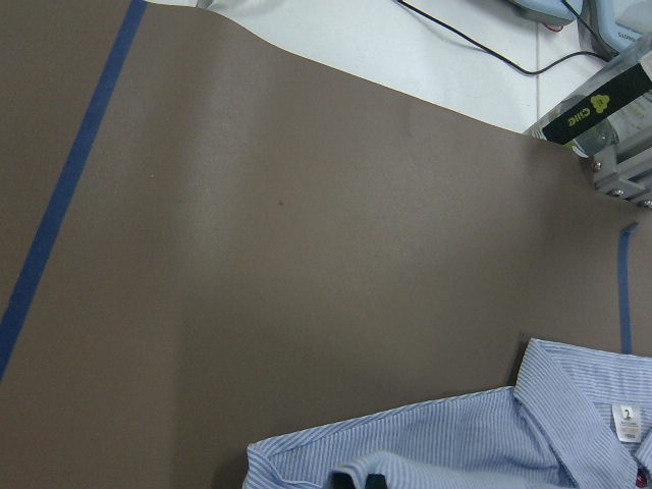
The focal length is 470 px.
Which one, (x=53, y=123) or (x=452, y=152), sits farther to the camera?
(x=452, y=152)

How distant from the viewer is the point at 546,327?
33.6 cm

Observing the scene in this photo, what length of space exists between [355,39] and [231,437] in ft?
1.348

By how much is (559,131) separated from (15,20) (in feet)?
1.295

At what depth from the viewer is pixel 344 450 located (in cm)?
26.6

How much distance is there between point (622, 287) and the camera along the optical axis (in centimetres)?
36.9

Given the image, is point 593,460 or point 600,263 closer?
point 593,460

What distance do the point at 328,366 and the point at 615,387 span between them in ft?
0.705

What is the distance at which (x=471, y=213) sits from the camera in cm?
34.4

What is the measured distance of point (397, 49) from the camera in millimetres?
512

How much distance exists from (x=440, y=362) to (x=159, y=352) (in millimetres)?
170

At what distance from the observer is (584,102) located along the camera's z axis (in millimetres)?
361

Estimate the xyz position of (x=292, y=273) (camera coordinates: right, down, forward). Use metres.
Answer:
(-0.021, 0.016, 0.289)

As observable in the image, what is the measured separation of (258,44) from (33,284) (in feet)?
0.688

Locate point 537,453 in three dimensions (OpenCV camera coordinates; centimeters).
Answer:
(13.3, 13.0, 29.7)

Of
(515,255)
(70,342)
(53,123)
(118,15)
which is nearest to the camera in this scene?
(70,342)

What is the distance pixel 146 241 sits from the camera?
0.268 m

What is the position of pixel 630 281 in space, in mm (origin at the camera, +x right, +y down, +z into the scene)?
(239, 27, 373)

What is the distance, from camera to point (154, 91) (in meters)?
0.296

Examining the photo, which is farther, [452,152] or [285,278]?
[452,152]

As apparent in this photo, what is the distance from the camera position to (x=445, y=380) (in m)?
0.300

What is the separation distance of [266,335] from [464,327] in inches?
5.23

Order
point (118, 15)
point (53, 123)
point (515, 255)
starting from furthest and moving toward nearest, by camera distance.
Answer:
point (515, 255)
point (118, 15)
point (53, 123)
